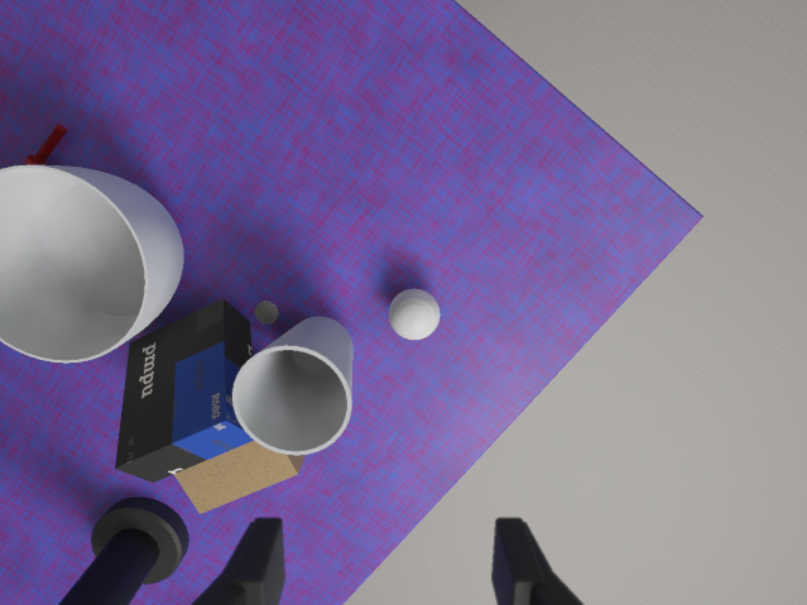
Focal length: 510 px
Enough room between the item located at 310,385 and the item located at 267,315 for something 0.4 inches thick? Yes
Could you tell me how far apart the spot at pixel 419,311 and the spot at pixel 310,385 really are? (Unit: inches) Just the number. 4.8
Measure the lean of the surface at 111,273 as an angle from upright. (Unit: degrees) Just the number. 90
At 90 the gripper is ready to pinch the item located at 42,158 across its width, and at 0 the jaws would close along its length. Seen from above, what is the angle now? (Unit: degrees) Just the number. 47
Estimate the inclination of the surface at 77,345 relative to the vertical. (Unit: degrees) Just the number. 3
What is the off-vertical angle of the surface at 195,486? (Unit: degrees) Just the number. 90
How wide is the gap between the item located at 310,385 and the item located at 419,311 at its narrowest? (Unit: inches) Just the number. 1.5
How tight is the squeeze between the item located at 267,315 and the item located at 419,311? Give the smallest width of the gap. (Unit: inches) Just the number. 4.0
